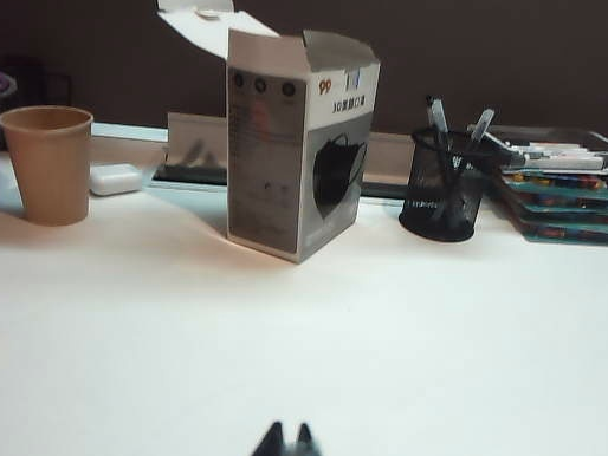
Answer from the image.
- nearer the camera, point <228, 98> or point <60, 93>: Point <228, 98>.
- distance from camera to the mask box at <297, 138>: 43 centimeters.
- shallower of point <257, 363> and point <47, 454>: Point <47, 454>.
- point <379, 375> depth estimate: 36 centimeters.
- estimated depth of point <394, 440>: 31 centimeters.
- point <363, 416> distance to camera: 32 centimeters.
